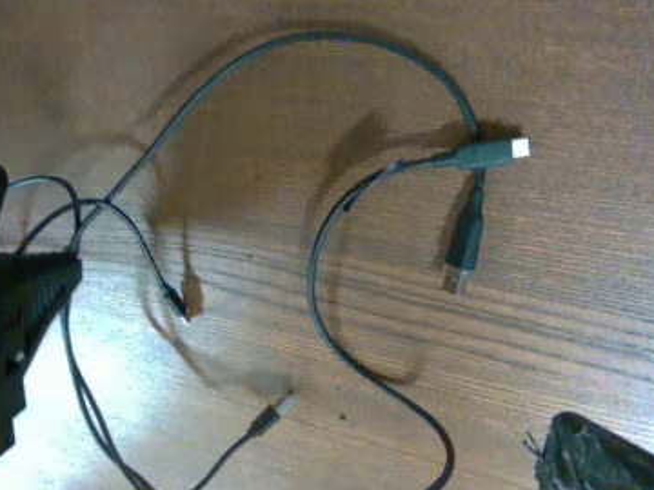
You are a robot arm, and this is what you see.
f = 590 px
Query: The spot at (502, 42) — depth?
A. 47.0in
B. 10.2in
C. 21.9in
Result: B.
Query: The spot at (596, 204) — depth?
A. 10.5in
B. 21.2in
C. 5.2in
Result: A.
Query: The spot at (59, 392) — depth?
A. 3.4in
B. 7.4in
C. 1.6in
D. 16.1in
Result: D.
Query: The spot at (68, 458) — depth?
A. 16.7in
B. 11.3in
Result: A.
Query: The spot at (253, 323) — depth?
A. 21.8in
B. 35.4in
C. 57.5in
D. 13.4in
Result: D.
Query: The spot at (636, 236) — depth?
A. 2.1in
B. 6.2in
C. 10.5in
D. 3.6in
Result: C.
